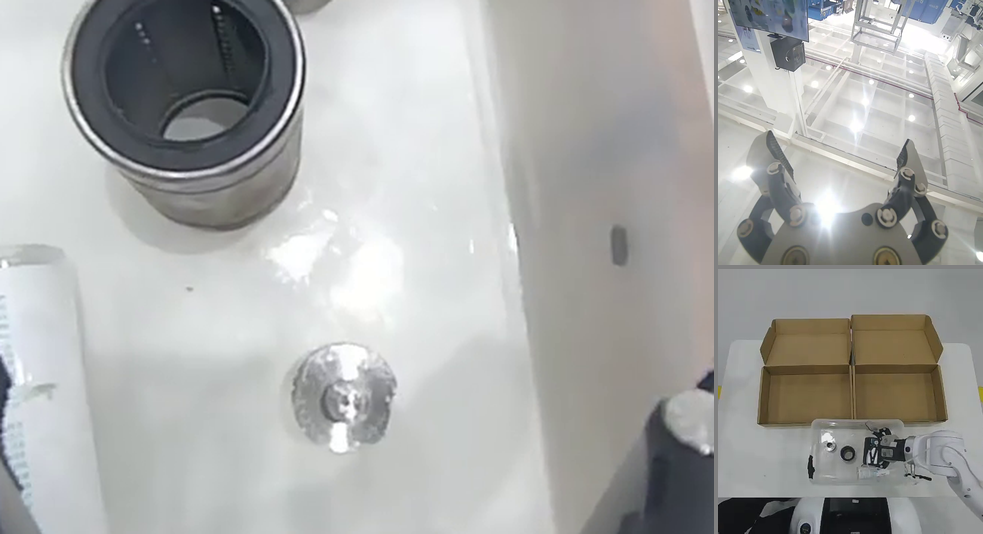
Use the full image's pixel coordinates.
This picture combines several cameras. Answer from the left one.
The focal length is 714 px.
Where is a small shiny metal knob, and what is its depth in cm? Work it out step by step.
Pixel: (342, 396)
Edges: (330, 448), (351, 344)
Apparent size = √((351 - 330)² + (448 - 344)²) = 106 px
True size ≈ 3.1 cm
Distance = focal length · true size / apparent size = 714 · 3.1 / 106 = 20.9 cm
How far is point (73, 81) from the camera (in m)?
0.149
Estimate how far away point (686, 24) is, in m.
0.135
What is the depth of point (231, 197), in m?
0.170
